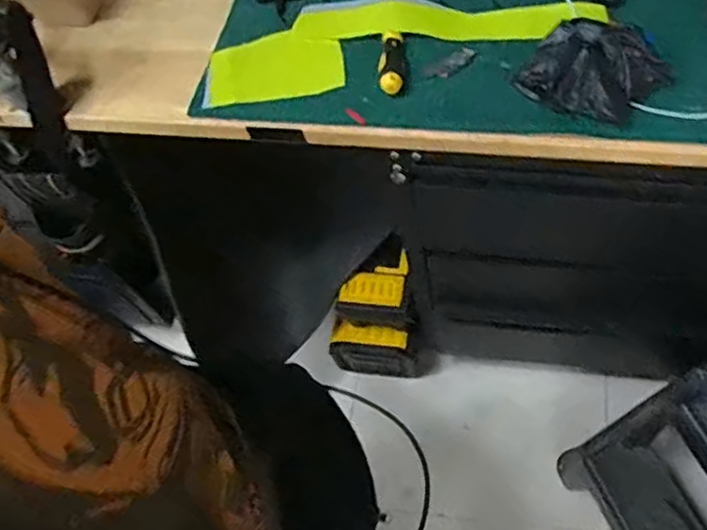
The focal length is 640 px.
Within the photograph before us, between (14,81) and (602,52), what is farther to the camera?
(14,81)

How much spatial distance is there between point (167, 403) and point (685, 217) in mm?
969

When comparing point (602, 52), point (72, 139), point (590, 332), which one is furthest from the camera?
point (590, 332)

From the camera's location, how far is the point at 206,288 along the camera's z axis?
137.4 centimetres

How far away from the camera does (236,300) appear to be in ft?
4.610

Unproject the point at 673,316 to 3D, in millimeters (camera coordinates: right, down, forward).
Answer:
(642, 103, 1205)

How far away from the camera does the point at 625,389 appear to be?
1385 mm

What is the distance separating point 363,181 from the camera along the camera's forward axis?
4.311 feet

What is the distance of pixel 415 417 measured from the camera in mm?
1544

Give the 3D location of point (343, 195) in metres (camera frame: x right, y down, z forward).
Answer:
(-0.011, -0.143, 1.327)

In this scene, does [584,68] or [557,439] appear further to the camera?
[557,439]

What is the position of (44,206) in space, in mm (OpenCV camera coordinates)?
(-484, -96, 1120)

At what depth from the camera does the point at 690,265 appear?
45.41 inches

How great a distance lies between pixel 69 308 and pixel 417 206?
0.771 metres

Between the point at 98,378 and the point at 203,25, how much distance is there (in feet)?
2.604

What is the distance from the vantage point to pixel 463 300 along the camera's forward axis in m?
1.370

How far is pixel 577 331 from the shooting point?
4.309 ft

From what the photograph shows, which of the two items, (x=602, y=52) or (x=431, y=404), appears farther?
(x=431, y=404)

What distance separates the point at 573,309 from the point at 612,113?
55.9cm

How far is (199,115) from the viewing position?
3.167 ft

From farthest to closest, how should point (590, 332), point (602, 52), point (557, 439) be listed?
1. point (557, 439)
2. point (590, 332)
3. point (602, 52)

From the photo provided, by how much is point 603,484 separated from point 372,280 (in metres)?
0.640

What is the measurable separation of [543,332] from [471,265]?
0.228 metres
